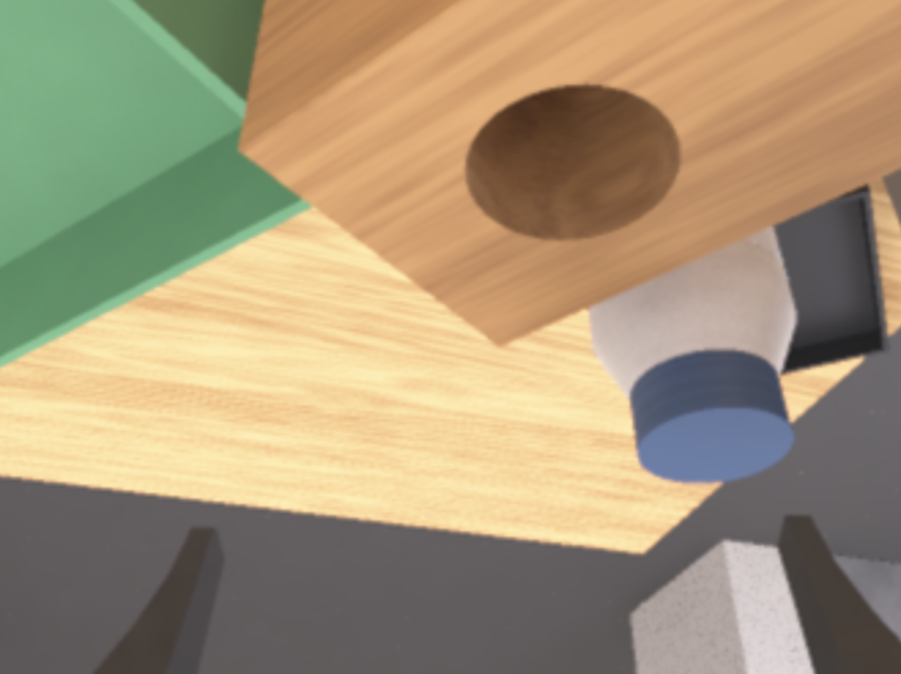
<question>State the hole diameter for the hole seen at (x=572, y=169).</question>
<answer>34 millimeters</answer>
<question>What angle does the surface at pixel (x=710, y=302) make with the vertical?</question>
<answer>25 deg</answer>
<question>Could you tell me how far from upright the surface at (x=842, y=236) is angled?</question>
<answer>90 deg</answer>
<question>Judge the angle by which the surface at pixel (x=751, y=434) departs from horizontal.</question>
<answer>0 deg</answer>
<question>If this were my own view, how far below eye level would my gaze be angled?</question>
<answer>36 deg</answer>
